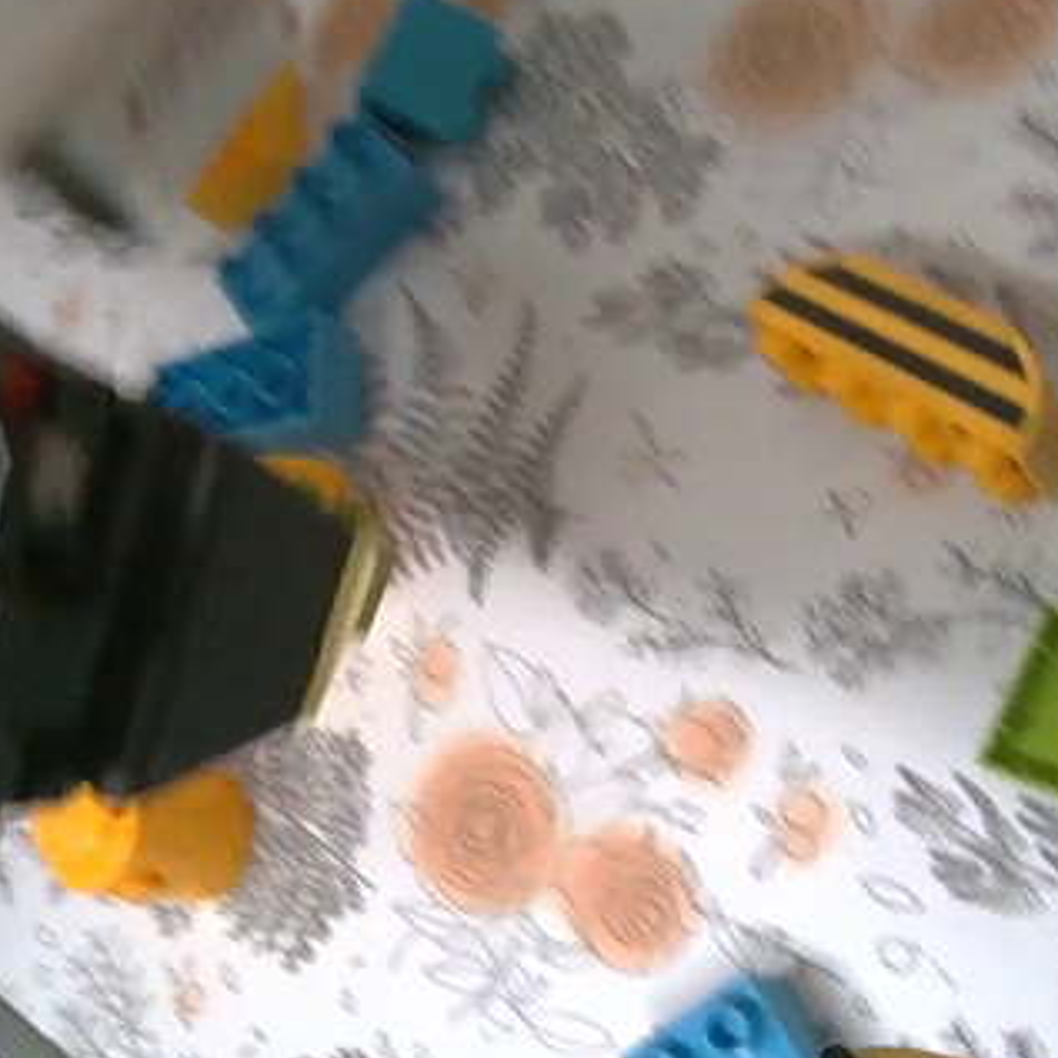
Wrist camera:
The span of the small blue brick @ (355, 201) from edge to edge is 0.033 m.
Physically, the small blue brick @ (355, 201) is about 0.063 m in length.
